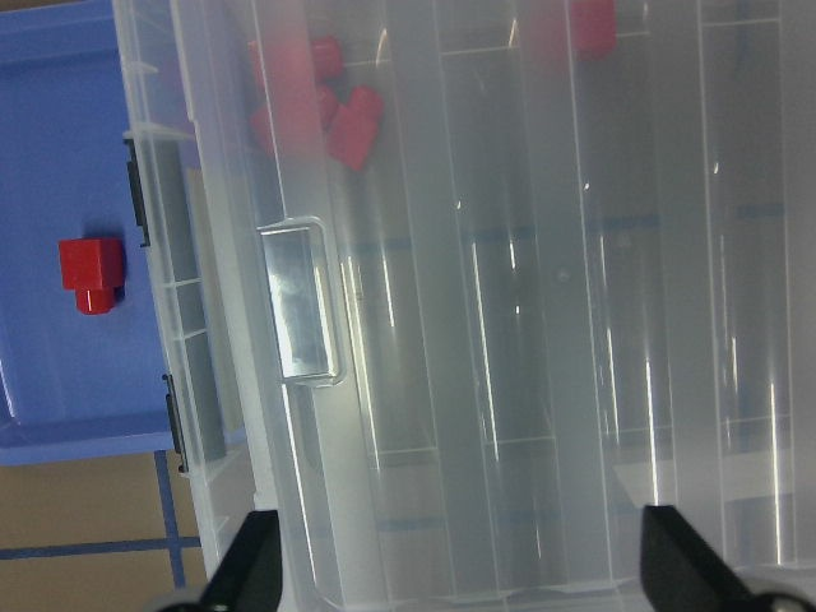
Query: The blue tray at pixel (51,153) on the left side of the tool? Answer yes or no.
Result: Yes
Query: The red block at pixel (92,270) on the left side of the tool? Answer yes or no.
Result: Yes
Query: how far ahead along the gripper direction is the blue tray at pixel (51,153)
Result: 306 mm
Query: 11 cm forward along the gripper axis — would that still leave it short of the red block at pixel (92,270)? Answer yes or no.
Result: Yes
